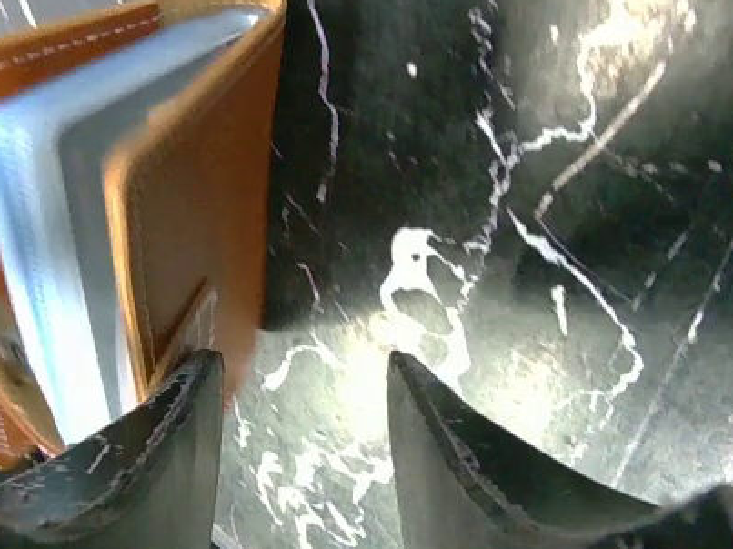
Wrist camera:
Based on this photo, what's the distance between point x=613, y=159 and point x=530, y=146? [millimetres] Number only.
15
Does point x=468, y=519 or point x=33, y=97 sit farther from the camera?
point x=33, y=97
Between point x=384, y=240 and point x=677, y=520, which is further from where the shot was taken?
point x=384, y=240
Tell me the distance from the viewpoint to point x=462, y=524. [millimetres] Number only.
76
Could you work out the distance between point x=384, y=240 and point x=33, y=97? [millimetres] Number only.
81
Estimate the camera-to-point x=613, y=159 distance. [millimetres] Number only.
121
